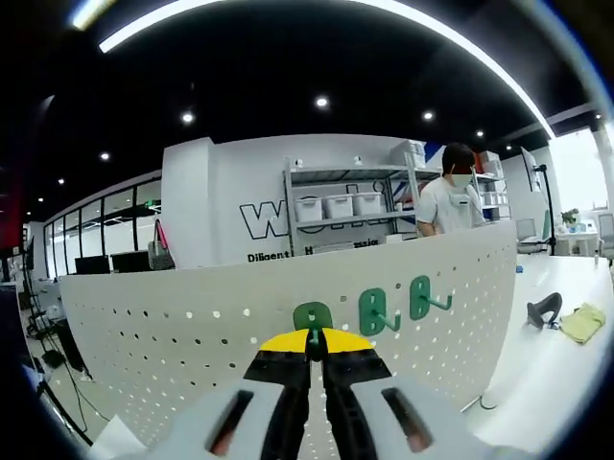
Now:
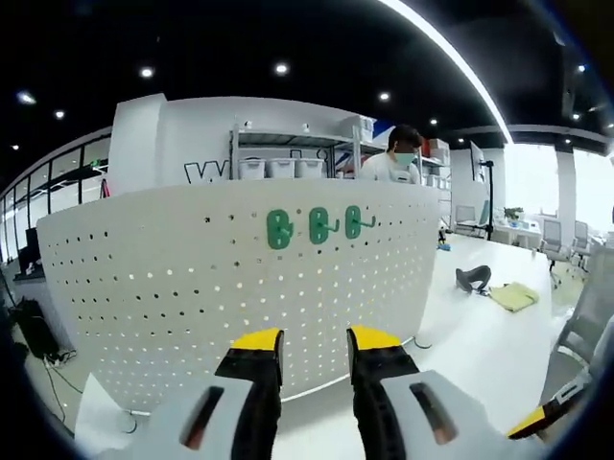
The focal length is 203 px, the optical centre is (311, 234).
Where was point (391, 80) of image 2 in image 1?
[431, 97]
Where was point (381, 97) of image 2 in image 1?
[425, 117]
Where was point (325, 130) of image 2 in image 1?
[377, 161]
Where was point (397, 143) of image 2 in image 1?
[454, 166]
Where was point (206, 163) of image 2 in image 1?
[262, 204]
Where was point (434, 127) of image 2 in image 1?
[481, 139]
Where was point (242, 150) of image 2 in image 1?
[296, 189]
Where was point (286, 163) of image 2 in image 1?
[343, 199]
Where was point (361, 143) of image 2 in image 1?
[415, 169]
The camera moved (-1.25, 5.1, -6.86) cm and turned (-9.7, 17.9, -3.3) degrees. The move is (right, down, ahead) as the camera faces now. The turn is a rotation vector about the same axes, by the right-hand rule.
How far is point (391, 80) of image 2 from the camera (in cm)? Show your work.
Same point in image 1: (431, 97)
Lens distortion: too large to triangulate
Depth by eye ≈ 226.4 cm
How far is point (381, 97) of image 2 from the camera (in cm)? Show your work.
Same point in image 1: (425, 117)
Lens distortion: too large to triangulate
Depth by eye ≈ 279.1 cm
